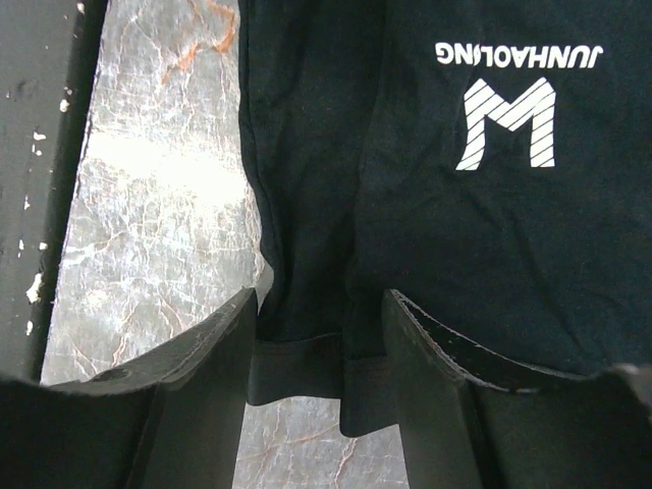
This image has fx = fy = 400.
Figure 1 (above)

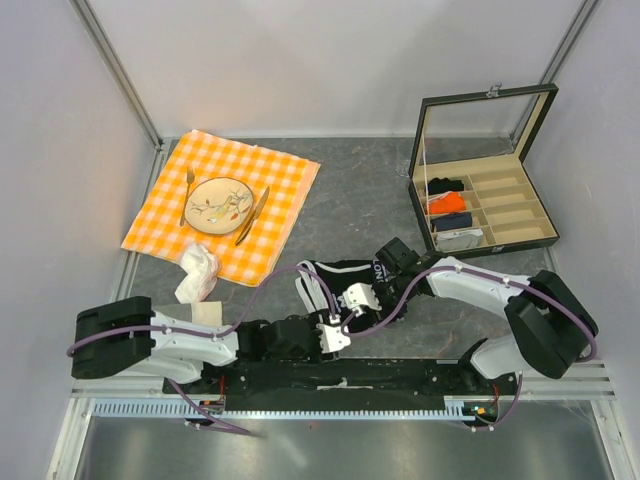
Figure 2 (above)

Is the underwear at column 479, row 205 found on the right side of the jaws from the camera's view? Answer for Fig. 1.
Yes.

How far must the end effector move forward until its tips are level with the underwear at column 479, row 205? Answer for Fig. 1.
The axial distance from the jaws to the underwear at column 479, row 205 is 0.018 m.

